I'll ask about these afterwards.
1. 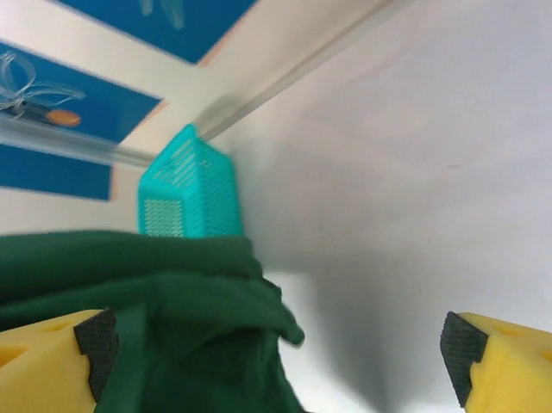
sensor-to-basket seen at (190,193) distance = 79.2 cm
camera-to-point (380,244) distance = 41.1 cm
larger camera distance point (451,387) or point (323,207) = point (323,207)
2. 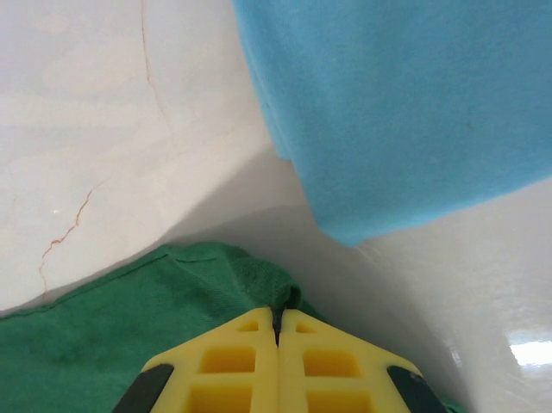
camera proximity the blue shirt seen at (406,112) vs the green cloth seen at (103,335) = the blue shirt
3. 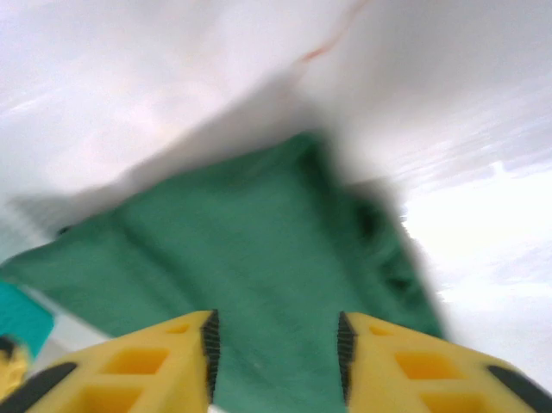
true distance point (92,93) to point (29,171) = 10.2 cm
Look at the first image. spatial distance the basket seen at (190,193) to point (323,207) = 40.7 cm
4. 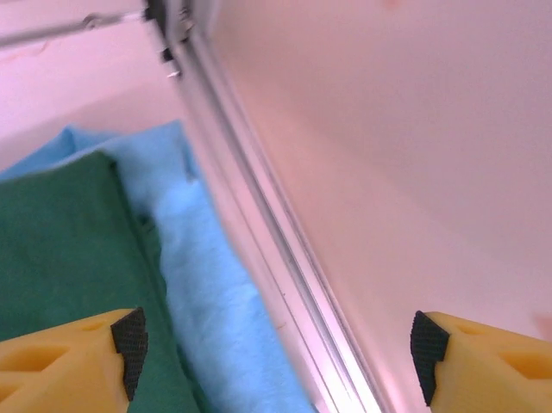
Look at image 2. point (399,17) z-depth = 10.2 cm
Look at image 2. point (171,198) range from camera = 16.0 cm
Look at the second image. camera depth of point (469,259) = 12.2 cm
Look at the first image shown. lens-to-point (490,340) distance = 7.4 cm
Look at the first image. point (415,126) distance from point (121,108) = 57.8 cm
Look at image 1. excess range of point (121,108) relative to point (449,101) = 32.1 cm
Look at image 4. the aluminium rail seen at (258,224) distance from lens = 20.7 cm
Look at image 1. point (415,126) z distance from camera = 39.9 cm
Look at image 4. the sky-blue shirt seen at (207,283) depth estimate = 17.4 cm
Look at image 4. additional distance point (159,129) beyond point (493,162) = 6.3 cm
